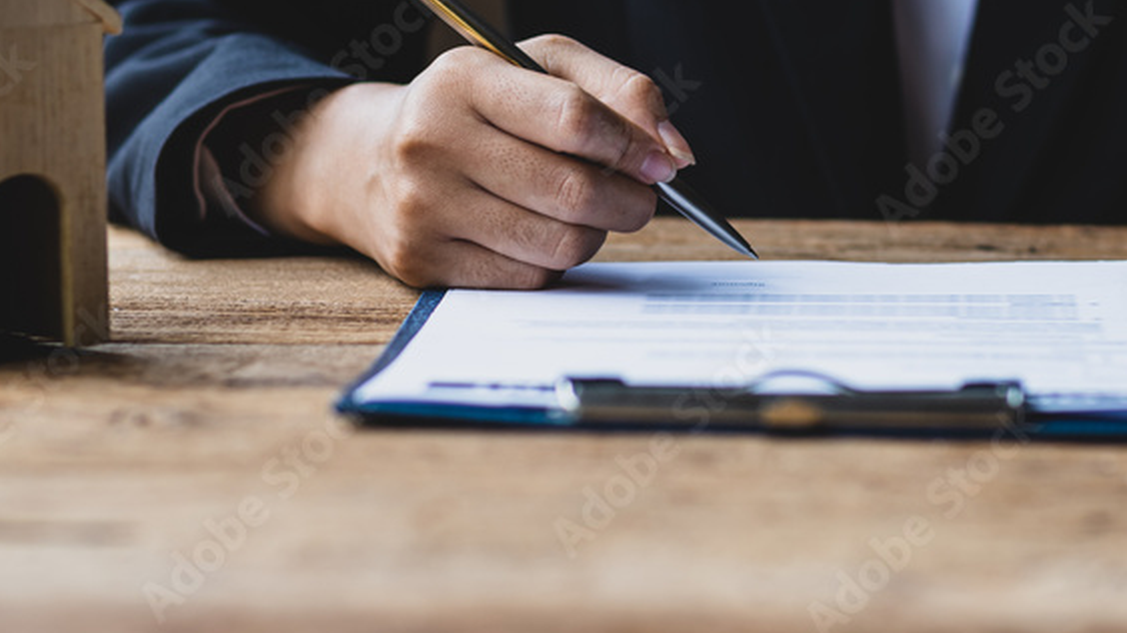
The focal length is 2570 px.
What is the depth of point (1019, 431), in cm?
60.7
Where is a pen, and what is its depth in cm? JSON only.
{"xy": [521, 59], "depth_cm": 76.6}
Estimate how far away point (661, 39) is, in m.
1.074
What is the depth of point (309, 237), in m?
0.817
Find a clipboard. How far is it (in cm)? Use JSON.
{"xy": [809, 403], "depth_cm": 61.1}
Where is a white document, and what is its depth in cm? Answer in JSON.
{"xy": [819, 333], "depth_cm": 67.9}
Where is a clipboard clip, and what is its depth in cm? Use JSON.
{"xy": [795, 407], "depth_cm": 60.9}
